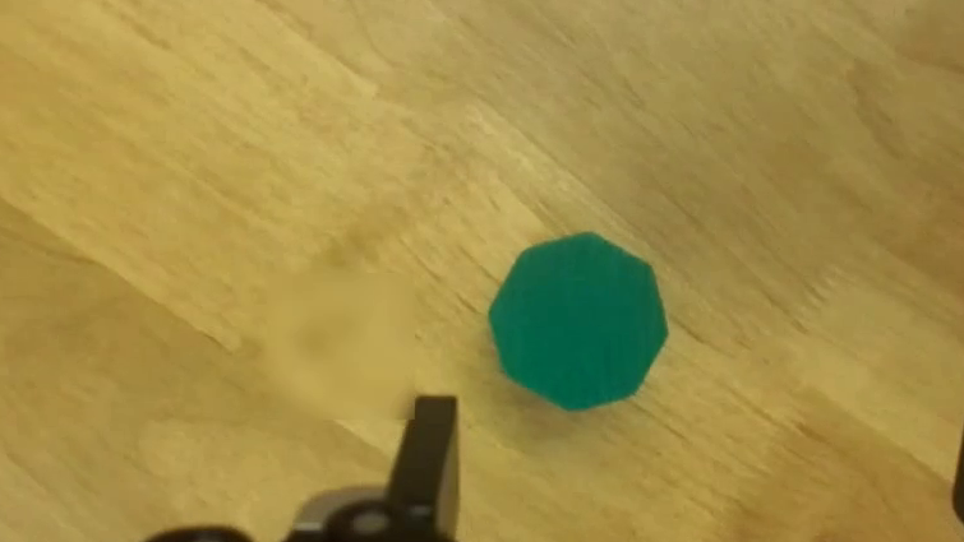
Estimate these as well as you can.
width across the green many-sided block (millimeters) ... 36
